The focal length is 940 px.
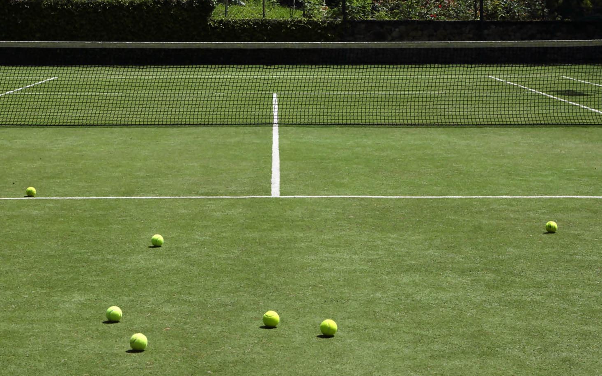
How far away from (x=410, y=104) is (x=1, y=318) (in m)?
13.0

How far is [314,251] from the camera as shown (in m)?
7.24

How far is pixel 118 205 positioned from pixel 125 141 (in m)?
4.26

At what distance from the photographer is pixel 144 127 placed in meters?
14.5

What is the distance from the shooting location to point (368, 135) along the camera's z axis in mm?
13684

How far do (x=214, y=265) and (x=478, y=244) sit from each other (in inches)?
83.5

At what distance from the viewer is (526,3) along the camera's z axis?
3057 centimetres

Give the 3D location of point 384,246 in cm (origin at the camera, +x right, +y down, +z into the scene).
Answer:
(65, 46, 739)

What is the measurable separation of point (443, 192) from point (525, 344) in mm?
4315

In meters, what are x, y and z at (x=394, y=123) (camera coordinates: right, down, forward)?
(1.49, -1.02, 14.95)

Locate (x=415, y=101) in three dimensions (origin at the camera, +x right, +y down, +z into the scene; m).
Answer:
(2.22, -1.68, 18.23)

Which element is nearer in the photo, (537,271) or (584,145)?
(537,271)

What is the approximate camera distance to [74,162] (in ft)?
36.8

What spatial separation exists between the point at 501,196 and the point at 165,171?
380 cm

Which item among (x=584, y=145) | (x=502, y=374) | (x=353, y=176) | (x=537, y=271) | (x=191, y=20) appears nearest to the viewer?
(x=502, y=374)

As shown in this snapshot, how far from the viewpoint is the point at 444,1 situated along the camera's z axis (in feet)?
100

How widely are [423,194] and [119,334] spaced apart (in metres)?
4.67

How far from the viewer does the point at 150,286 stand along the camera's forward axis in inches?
249

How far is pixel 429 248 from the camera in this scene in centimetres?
732

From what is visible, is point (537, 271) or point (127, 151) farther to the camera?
point (127, 151)

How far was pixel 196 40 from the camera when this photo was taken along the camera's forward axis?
29.8 meters

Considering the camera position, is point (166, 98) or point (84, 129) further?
point (166, 98)

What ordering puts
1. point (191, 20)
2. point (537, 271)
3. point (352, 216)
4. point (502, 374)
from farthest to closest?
point (191, 20) → point (352, 216) → point (537, 271) → point (502, 374)
